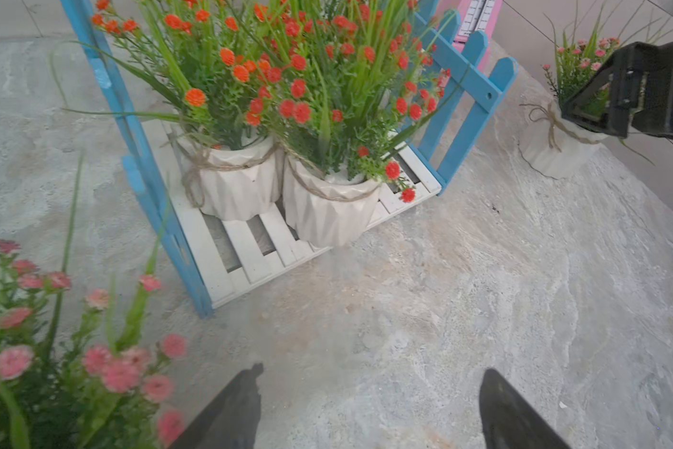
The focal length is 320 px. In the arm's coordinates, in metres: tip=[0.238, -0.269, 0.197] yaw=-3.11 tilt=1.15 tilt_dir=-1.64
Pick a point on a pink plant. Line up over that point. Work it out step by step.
Pink plant: at (15, 358)
Going straight down, the gripper lands at: (315, 427)
Error right in the image ≈ -0.115 m
Error up in the image ≈ 0.006 m
Image right, in the arm's axes = (cos(yaw), sin(yaw)) = (cos(-3.11), sin(-3.11)) = (-1.000, -0.032)
Image up, in the arm's axes = (-sin(yaw), cos(yaw)) = (0.032, -1.000)
Move = error right × image right + error up × image up = -0.115 × (-1.000, -0.032) + 0.006 × (0.032, -1.000) = (0.115, -0.002) m
Goal = tip + move = (0.238, -0.269) + (0.115, -0.002) = (0.353, -0.271) m
Length of the move = √(0.115² + (-0.002)²) = 0.115 m
Already lined up (within 0.02 m)? 0.115 ≥ 0.02, so no
